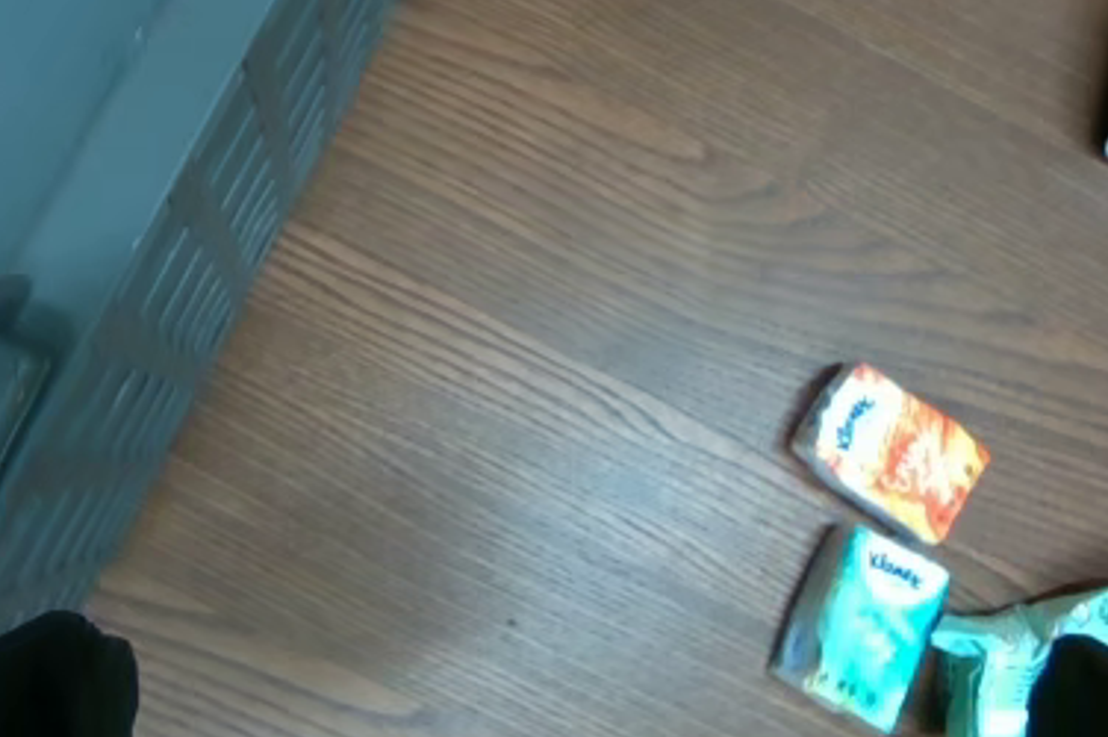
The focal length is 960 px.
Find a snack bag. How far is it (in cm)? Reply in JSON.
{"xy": [897, 455], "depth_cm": 42.2}
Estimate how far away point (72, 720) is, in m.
0.089
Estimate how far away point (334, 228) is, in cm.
42.7
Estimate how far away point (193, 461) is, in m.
0.402
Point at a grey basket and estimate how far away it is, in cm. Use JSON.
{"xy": [4, 19], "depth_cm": 39.3}
